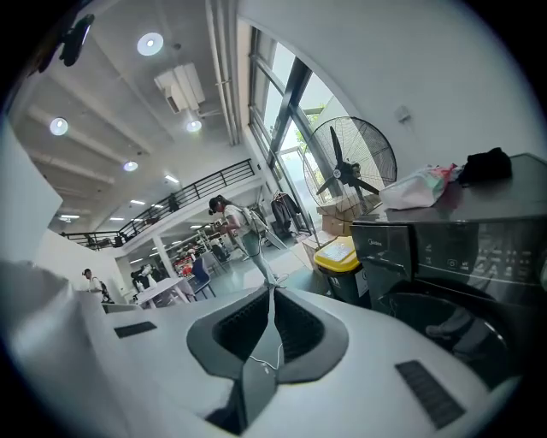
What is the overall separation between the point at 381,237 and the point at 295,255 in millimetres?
2478

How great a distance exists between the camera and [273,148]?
3.353 metres

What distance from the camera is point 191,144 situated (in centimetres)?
495.6

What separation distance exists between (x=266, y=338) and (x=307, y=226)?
293.4 cm

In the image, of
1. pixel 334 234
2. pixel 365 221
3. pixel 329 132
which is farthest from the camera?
pixel 334 234

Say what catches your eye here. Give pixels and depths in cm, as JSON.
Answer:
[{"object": "floor fan", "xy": [350, 167], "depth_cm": 82.4}]

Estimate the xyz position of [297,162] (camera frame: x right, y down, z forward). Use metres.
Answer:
(0.708, -1.706, 3.490)

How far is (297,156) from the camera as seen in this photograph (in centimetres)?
349.8

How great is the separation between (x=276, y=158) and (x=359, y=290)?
11.881 ft

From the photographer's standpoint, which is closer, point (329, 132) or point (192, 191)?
point (329, 132)

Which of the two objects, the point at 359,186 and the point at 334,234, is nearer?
the point at 359,186

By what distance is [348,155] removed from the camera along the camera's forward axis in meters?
0.823

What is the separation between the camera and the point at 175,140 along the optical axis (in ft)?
14.630

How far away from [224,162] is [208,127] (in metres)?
1.840

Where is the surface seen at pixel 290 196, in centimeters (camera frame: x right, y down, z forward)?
(50.7, -77.6, 380.8)

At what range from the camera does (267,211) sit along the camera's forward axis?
554.1 centimetres

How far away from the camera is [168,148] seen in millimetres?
4637

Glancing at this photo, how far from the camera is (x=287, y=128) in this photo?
2.427m
